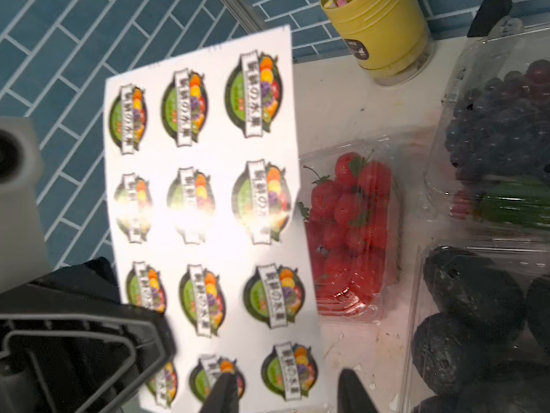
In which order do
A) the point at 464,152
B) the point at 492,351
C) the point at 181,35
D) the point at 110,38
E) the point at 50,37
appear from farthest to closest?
the point at 181,35 → the point at 110,38 → the point at 50,37 → the point at 464,152 → the point at 492,351

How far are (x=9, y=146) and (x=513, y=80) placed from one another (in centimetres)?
40.0

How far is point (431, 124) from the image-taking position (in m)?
0.475

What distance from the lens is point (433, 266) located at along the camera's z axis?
302 mm

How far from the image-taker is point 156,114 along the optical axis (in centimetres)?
13.8

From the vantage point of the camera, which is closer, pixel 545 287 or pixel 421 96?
pixel 545 287

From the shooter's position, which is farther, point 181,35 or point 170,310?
point 181,35

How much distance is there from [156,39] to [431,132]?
51.7 centimetres

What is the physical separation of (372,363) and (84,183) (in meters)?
0.535

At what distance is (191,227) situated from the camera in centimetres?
13.7

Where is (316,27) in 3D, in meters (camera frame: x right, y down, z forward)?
(0.085, -0.336, 0.688)

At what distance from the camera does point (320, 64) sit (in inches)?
28.40

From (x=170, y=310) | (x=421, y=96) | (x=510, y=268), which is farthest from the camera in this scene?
(x=421, y=96)

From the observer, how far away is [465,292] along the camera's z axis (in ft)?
0.912

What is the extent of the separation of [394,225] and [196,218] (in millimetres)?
320

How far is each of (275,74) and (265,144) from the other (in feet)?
0.073

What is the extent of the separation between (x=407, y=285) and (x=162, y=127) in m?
0.340

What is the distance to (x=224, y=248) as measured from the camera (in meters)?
0.134

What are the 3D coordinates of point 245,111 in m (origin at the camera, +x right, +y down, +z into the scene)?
(-0.010, -0.031, 0.123)

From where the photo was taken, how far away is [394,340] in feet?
1.257

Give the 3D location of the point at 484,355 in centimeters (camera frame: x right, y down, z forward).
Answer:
(14.9, 9.8, 25.9)

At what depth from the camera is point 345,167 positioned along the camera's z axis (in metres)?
0.434

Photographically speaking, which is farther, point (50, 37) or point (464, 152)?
point (50, 37)
